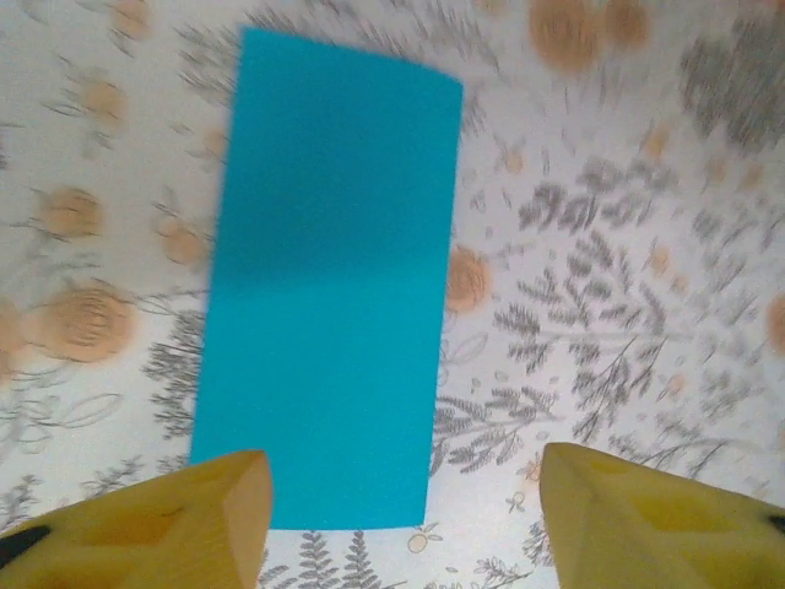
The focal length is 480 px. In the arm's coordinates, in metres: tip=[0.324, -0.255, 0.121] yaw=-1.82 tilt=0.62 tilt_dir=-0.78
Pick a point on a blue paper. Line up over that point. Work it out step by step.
Blue paper: at (320, 367)
Spot straight below the gripper: (315, 398)
Offset right in the picture ≈ 0.003 m
Offset up in the picture ≈ 0.012 m
Picture right, in the arm's axes = (cos(yaw), sin(yaw)) = (cos(-1.82), sin(-1.82)) = (-0.247, -0.969)
Picture up, in the arm's axes = (-sin(yaw), cos(yaw)) = (0.969, -0.247)
Move = offset right × picture right + offset up × picture up = 0.003 × (-0.247, -0.969) + 0.012 × (0.969, -0.247) = (0.011, -0.006) m
Target = tip + move = (0.324, -0.255) + (0.011, -0.006) = (0.335, -0.261) m
Length of the move = √(0.011² + (-0.006)²) = 0.013 m
Already lined up (within 0.02 m)? 0.013 < 0.02, so yes
